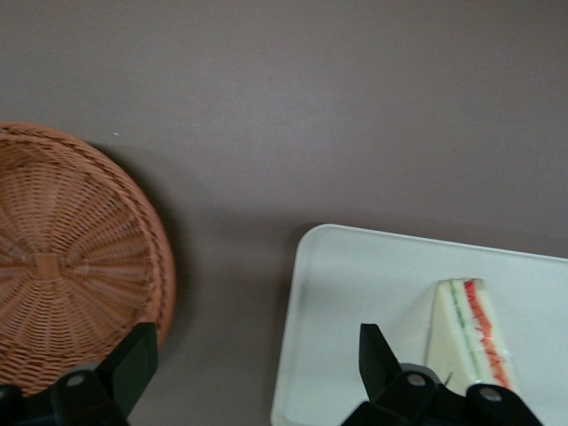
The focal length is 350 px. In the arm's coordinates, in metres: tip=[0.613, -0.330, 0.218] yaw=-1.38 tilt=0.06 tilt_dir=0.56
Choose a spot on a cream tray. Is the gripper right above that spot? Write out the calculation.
Cream tray: at (355, 275)
Where the gripper would land: (278, 243)
Gap right in the picture ≈ 0.084 m
Gap up in the picture ≈ -0.038 m
Picture right, in the arm's axes = (cos(yaw), sin(yaw)) = (cos(-1.38), sin(-1.38)) = (0.190, -0.982)
Picture up, in the arm's axes = (-sin(yaw), cos(yaw)) = (0.982, 0.190)
Move = gap right * picture right + gap up * picture up = 0.084 * (0.190, -0.982) + (-0.038) * (0.982, 0.190) = (-0.021, -0.090) m
Goal = tip + move = (0.613, -0.330) + (-0.021, -0.090) = (0.592, -0.420) m
Length of the move = sqrt((-0.021)^2 + (-0.090)^2) = 0.092 m
Lined up (within 0.02 m)? 0.092 >= 0.02, so no
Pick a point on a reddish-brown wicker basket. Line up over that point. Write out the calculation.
Reddish-brown wicker basket: at (62, 266)
Where the gripper would land: (278, 243)
Gap right in the picture ≈ -0.234 m
Gap up in the picture ≈ -0.022 m
Picture right, in the arm's axes = (cos(yaw), sin(yaw)) = (cos(-1.38), sin(-1.38)) = (0.190, -0.982)
Picture up, in the arm's axes = (-sin(yaw), cos(yaw)) = (0.982, 0.190)
Move = gap right * picture right + gap up * picture up = -0.234 * (0.190, -0.982) + (-0.022) * (0.982, 0.190) = (-0.066, 0.226) m
Goal = tip + move = (0.613, -0.330) + (-0.066, 0.226) = (0.547, -0.104) m
Length of the move = sqrt((-0.066)^2 + 0.226^2) = 0.235 m
Lined up before the move (within 0.02 m)? 0.235 >= 0.02, so no
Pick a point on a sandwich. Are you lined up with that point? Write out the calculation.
Sandwich: at (466, 333)
Where the gripper would land: (278, 243)
Gap right in the picture ≈ 0.189 m
Gap up in the picture ≈ -0.085 m
Picture right, in the arm's axes = (cos(yaw), sin(yaw)) = (cos(-1.38), sin(-1.38)) = (0.190, -0.982)
Picture up, in the arm's axes = (-sin(yaw), cos(yaw)) = (0.982, 0.190)
Move = gap right * picture right + gap up * picture up = 0.189 * (0.190, -0.982) + (-0.085) * (0.982, 0.190) = (-0.048, -0.202) m
Goal = tip + move = (0.613, -0.330) + (-0.048, -0.202) = (0.565, -0.532) m
Length of the move = sqrt((-0.048)^2 + (-0.202)^2) = 0.208 m
Lined up (within 0.02 m)? 0.208 >= 0.02, so no
